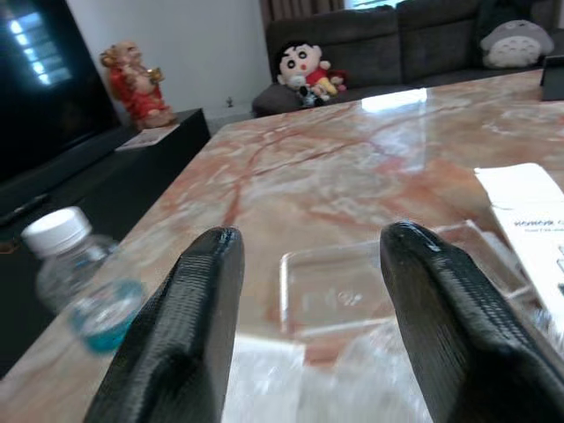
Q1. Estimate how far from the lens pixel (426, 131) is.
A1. 54.6cm

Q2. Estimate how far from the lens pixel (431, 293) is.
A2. 6.9cm

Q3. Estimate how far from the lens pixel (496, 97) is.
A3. 62.6cm

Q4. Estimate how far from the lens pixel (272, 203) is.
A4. 44.4cm

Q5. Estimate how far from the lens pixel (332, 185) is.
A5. 45.0cm

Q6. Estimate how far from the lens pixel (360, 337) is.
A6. 23.7cm

